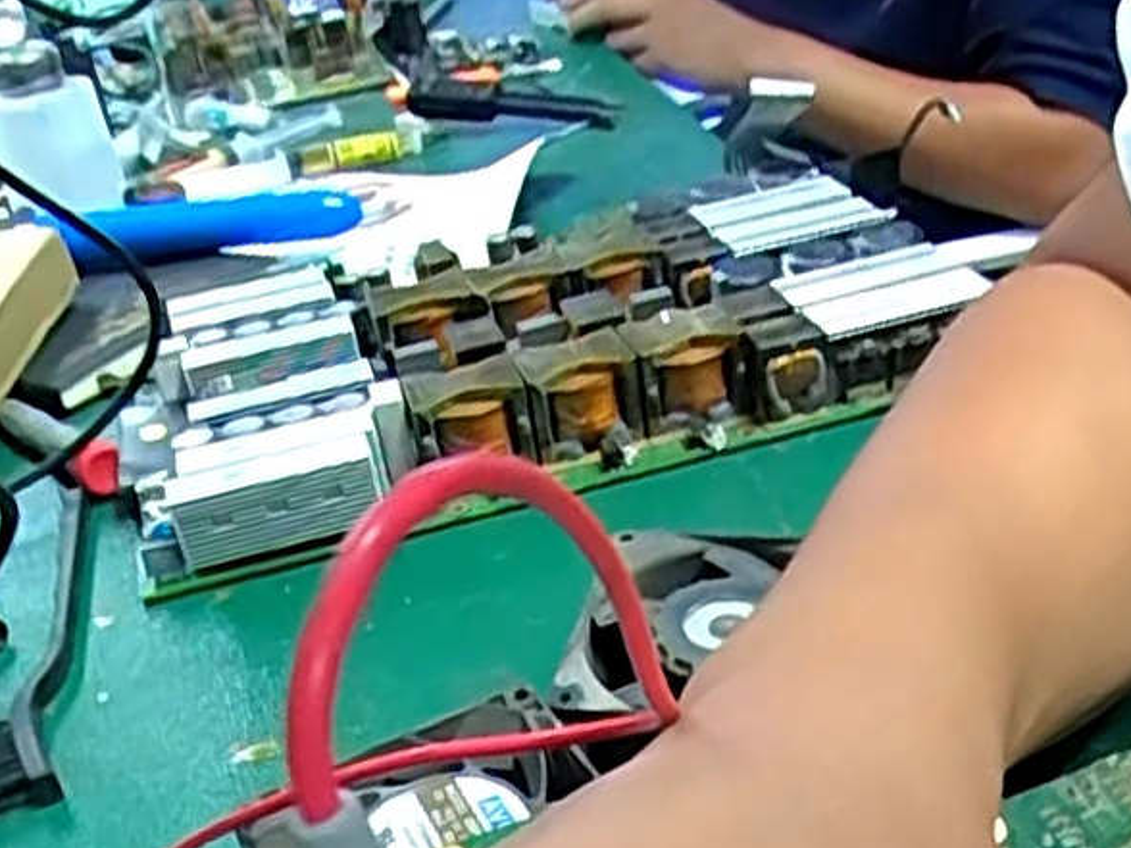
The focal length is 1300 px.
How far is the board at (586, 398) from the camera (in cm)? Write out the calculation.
Endpoints: (136, 482), (1019, 258)
Physical span ≈ 38.8 cm
Span in pixels = √((1019 − 136)² + (482 − 258)²) = 911 px
Distance from the camera = focal length × physical span / span in pixels = 1300 × 38.8 / 911 = 55.4 cm
